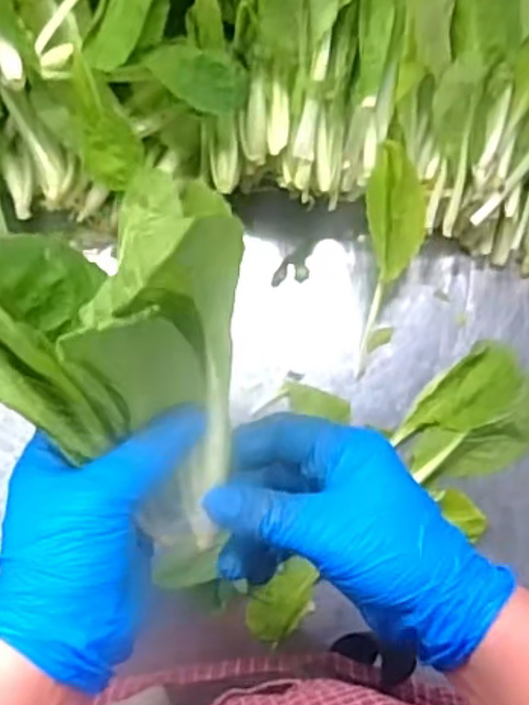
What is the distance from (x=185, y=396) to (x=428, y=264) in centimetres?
27.8

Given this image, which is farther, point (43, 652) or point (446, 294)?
point (446, 294)

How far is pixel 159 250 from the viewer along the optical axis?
0.314 m

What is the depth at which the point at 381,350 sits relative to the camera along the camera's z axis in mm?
582

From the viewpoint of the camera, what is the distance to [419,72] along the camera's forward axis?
50.9 cm

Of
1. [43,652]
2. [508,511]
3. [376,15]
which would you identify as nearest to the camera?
[43,652]

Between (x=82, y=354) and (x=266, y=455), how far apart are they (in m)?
0.108

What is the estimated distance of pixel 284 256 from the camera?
23.28 inches

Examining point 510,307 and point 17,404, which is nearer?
point 17,404

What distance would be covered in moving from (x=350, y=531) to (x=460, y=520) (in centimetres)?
20.8

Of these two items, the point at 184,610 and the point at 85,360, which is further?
the point at 184,610

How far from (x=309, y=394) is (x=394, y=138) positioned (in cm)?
16.8

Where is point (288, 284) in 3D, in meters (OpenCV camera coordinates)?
(0.017, -0.046, 0.589)

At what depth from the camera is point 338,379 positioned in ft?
1.886

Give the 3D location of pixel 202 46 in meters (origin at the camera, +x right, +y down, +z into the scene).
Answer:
(-0.035, -0.172, 0.498)

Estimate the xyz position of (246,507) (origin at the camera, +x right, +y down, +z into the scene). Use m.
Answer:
(-0.008, 0.068, 0.371)

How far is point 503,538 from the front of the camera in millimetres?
559

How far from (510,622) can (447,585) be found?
30 mm

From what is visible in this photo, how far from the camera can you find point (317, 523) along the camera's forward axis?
1.205 ft

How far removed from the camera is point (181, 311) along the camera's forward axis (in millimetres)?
371

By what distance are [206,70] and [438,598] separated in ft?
1.039

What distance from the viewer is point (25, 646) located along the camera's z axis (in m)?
0.331

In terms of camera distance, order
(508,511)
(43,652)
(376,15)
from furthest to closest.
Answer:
(508,511), (376,15), (43,652)
